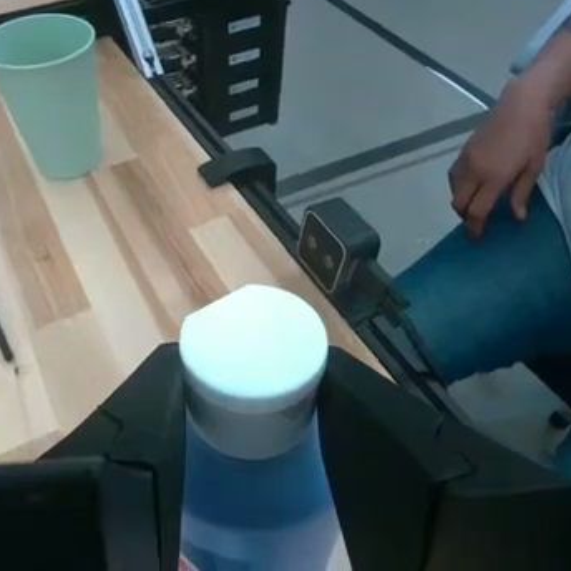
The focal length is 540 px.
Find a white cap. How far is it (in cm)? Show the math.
Position in the image: (254, 346)
Opposite edges: (253, 286), (253, 458)
Size in the image = 458 - 286 = 172 px
True size ≈ 3.4 cm
Depth = focal length · true size / size in the image = 540 · 3.4 / 172 = 10.7 cm
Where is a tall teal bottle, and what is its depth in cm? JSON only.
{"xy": [258, 503], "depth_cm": 10.7}
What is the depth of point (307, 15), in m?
2.442
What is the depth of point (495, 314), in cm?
63.6
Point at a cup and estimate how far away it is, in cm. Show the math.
Position in the image: (37, 50)
Opposite edges: (35, 16), (44, 175)
Size in the image = √((44 - 35)² + (175 - 16)²) = 159 px
True size ≈ 11.9 cm
Depth = focal length · true size / size in the image = 540 · 11.9 / 159 = 40.4 cm
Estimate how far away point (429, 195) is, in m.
1.622
